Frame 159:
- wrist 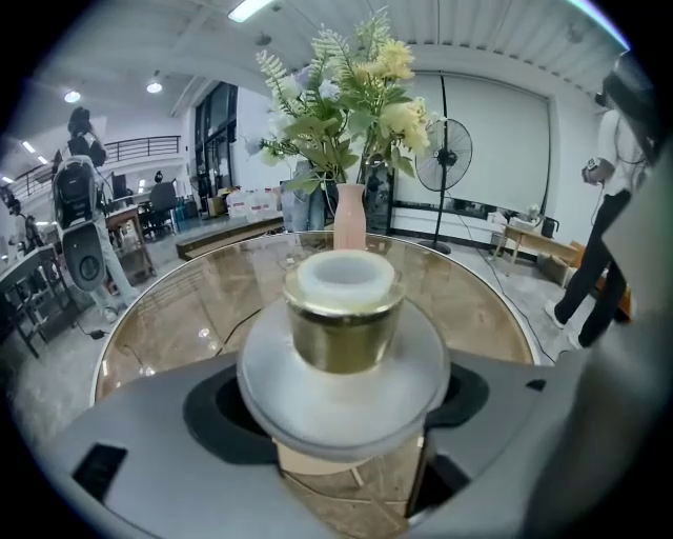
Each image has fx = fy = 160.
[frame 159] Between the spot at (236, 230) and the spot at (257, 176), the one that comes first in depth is the spot at (236, 230).
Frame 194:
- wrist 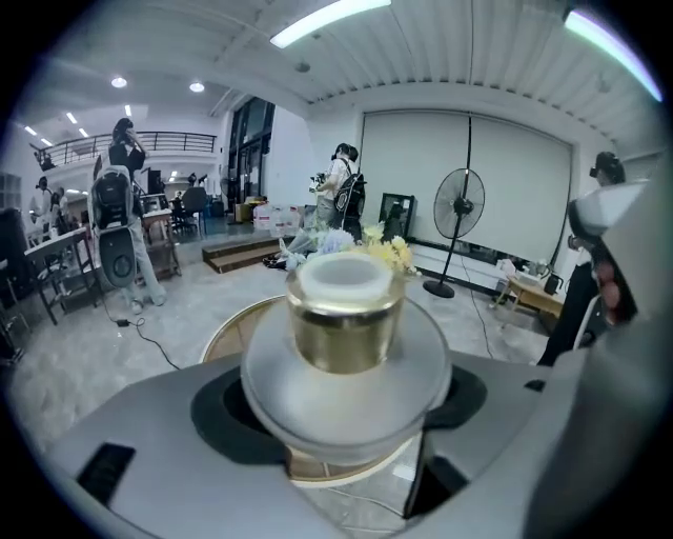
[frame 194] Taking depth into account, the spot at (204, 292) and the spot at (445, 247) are 3.13 m apart.
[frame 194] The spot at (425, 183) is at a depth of 2.07 m.
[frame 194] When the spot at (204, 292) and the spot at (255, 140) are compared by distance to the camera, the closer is the spot at (204, 292).
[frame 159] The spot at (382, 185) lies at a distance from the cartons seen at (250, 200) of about 2.05 m.
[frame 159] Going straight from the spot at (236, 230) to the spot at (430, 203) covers 2.83 m.
